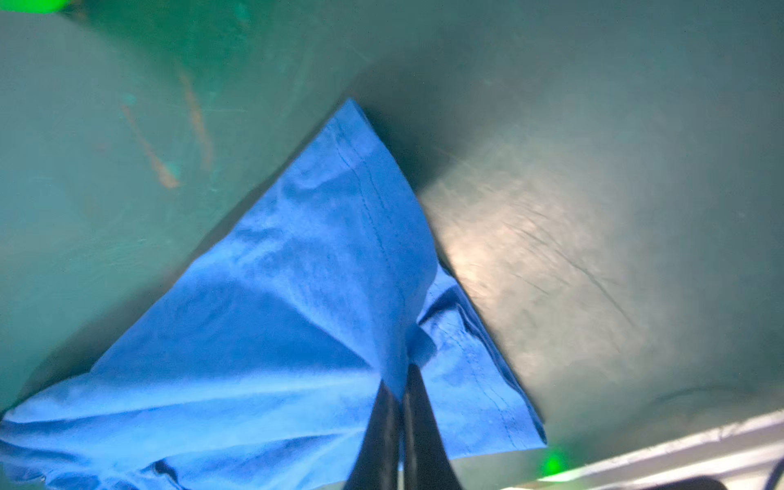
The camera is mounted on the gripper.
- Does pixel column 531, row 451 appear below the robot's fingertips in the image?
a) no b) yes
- b) yes
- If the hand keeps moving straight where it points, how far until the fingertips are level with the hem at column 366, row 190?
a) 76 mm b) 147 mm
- a) 76 mm
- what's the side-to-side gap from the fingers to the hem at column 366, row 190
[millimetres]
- Left: 12 mm
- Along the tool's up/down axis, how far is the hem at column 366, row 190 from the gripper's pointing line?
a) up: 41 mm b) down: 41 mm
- a) up: 41 mm
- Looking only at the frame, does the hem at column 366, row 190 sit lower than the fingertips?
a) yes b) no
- b) no
